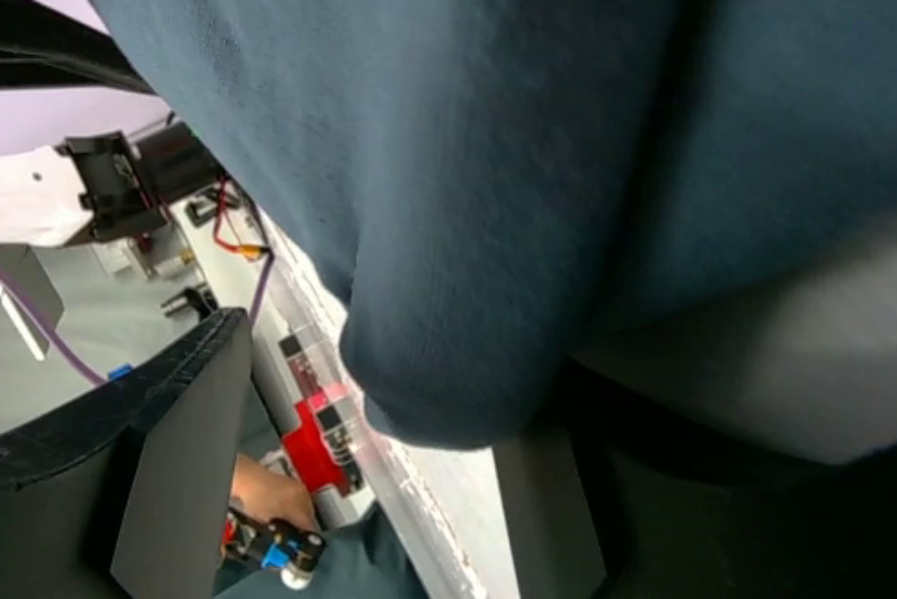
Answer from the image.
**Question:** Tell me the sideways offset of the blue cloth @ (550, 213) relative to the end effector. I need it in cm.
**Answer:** right 1.9 centimeters

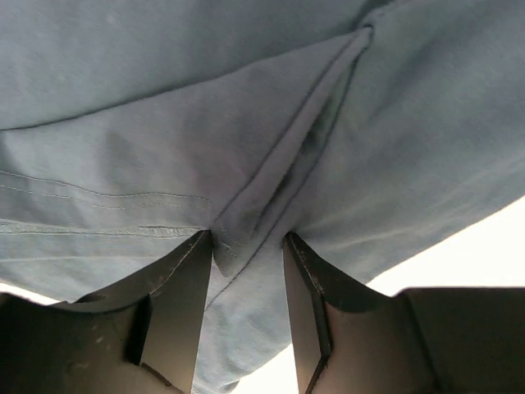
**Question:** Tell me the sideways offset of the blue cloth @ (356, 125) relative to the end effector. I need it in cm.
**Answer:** right 4.0 centimeters

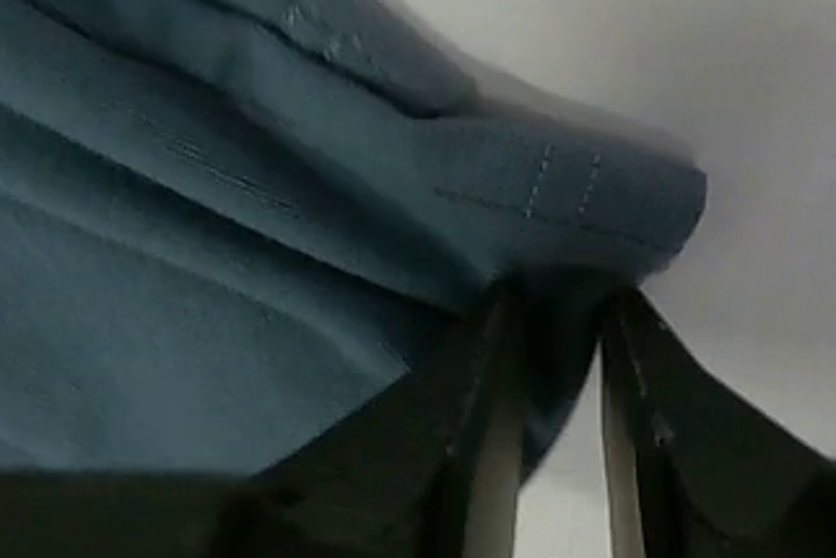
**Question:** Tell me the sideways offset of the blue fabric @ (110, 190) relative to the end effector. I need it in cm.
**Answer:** left 6.0 centimeters

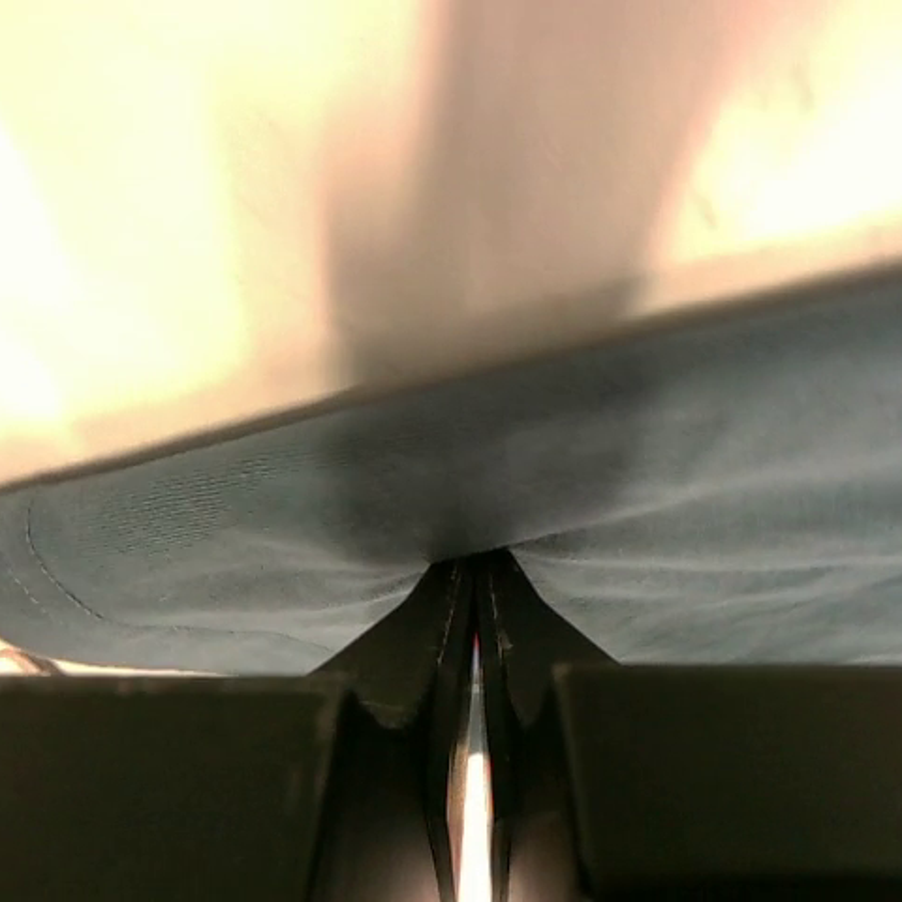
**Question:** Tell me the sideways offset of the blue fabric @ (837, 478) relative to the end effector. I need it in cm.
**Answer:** right 5.7 centimeters

